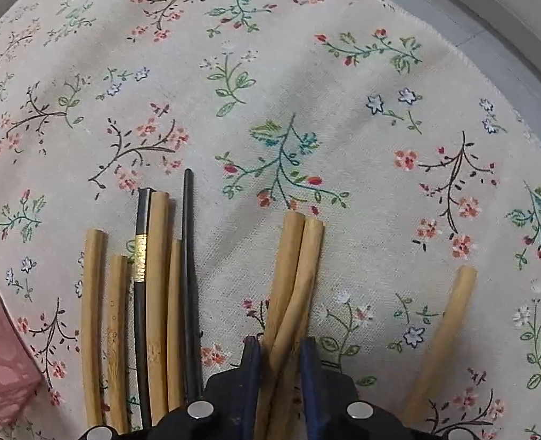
depth of point (43, 50): 6.8 inches
range point (269, 67) to point (55, 245): 5.5 inches
Euclidean distance point (283, 30) to point (43, 50): 6.8 inches
point (269, 67) camera depth: 5.9 inches
